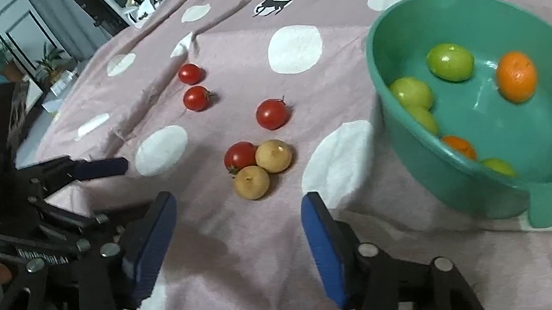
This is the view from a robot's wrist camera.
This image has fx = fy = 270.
To drag the green container near (468, 114) toward the centre of the photo, which way should it be pulled, right or left?
a) left b) right
Answer: a)
Pulling the green container near (468, 114) toward the side edge of the photo it's farthest from: right or left?
a) left b) right
Answer: a)
